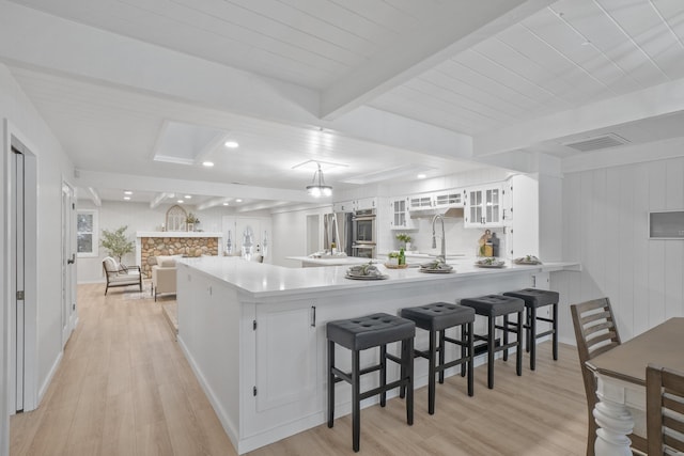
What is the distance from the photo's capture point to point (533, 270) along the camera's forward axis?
3.70 metres

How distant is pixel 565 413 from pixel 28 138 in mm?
4179

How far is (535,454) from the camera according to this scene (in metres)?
2.03

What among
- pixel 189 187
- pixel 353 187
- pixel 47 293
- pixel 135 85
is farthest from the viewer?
pixel 353 187

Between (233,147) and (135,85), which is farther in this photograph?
(233,147)

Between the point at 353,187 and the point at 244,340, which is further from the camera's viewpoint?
the point at 353,187

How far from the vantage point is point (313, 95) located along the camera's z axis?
234 cm

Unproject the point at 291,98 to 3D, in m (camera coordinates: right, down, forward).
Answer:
(-0.33, -0.83, 2.25)

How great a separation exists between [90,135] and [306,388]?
3.06m

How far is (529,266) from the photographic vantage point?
3689mm

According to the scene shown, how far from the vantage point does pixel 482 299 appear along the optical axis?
10.4ft

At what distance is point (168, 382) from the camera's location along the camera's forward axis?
9.84 feet

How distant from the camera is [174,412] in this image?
2486 millimetres

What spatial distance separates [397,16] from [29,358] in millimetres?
3246

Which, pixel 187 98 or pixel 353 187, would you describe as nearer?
pixel 187 98

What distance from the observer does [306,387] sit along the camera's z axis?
7.64 feet

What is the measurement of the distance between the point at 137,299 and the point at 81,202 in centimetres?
445

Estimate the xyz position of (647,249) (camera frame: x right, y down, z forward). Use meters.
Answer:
(3.15, 0.22, 3.61)

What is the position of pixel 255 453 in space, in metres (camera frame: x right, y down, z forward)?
(-0.50, 1.32, 2.05)

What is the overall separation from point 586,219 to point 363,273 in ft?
10.2

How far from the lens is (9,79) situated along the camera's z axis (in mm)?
1979

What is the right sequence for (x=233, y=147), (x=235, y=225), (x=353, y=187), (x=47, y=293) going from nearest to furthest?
(x=47, y=293)
(x=233, y=147)
(x=353, y=187)
(x=235, y=225)

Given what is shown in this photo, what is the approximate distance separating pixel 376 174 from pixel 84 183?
4.26 metres
